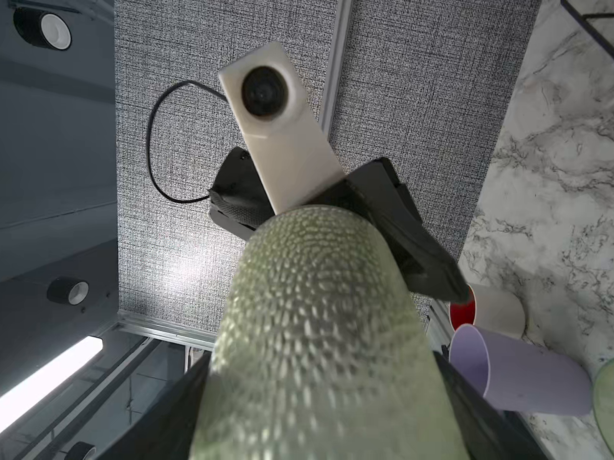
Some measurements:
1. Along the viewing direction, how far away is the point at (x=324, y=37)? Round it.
The point at (x=324, y=37) sits about 59 cm away.
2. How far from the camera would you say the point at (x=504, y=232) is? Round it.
46 cm.
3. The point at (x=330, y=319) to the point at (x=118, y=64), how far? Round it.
Roughly 87 cm.
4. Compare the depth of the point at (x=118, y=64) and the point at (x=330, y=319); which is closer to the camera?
The point at (x=330, y=319) is closest.
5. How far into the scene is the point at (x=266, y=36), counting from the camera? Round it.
Depth: 61 cm.
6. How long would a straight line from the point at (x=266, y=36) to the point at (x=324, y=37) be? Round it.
Somewhere around 14 cm.
